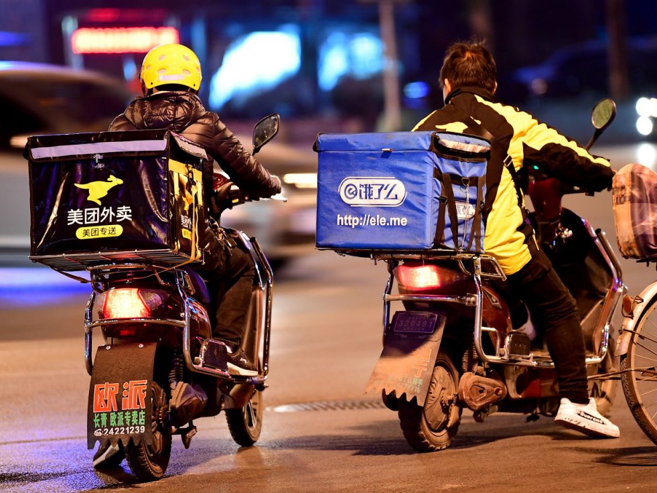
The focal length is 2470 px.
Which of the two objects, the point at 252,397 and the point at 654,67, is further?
the point at 654,67

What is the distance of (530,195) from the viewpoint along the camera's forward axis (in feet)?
42.5

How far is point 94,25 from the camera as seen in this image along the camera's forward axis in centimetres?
5488

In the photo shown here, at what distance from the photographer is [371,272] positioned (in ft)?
86.8

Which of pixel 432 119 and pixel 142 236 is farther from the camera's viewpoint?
pixel 432 119

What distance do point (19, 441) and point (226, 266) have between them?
72.1 inches

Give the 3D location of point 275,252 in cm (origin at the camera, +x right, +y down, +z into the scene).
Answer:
(-51, 5, 2367)

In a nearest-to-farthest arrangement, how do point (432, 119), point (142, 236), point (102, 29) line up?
1. point (142, 236)
2. point (432, 119)
3. point (102, 29)

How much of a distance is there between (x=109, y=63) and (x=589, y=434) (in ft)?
143

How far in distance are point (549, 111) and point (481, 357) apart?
48.3 metres

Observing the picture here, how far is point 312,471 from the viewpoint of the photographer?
11.2m

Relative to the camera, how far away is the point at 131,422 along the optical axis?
10298mm

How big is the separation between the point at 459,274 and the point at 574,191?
174 centimetres

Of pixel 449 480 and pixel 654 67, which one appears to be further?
pixel 654 67

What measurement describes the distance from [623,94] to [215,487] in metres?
50.7

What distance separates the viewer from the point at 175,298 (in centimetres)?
1073

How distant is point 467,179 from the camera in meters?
11.3

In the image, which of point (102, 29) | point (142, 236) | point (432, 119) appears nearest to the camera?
point (142, 236)

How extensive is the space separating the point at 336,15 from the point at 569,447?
155 ft

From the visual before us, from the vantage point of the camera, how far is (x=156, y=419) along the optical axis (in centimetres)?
1056

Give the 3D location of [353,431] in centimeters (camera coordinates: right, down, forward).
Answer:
(13, 100, 1334)

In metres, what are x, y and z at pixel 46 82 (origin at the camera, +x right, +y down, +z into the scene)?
(-2.85, -1.65, 24.93)

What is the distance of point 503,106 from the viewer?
468 inches
